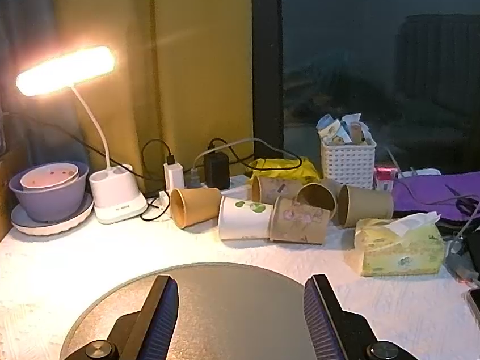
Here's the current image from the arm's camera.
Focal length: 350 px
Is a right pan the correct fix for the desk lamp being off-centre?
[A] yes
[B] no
B
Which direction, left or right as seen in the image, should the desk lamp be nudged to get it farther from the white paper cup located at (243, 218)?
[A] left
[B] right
A
